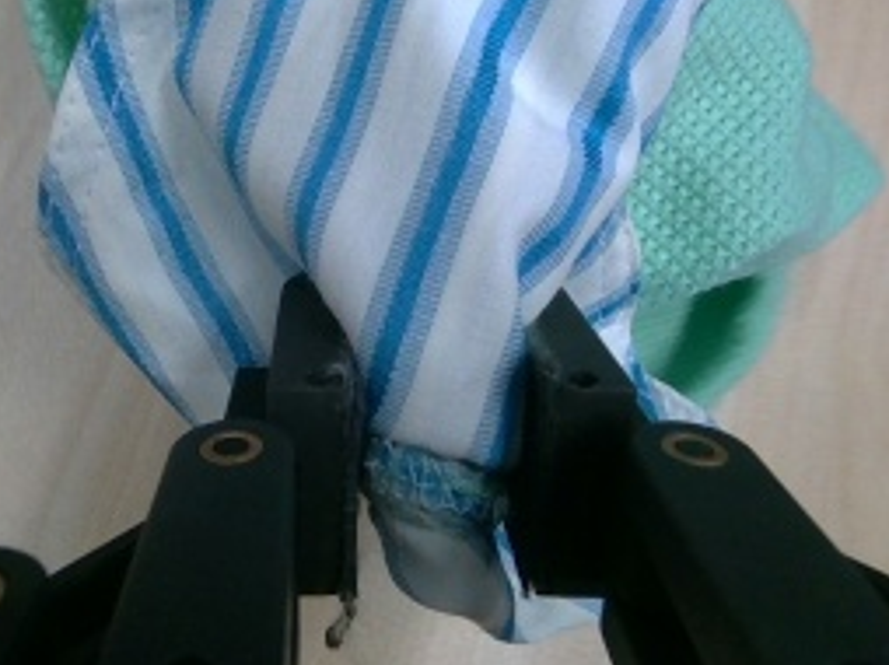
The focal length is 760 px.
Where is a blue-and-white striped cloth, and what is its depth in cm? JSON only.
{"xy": [379, 61], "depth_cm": 8.2}
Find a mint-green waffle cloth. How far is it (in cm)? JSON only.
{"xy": [761, 173], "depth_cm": 10.9}
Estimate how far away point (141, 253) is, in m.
0.095
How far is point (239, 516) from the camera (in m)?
0.062
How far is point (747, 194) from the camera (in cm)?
10.8
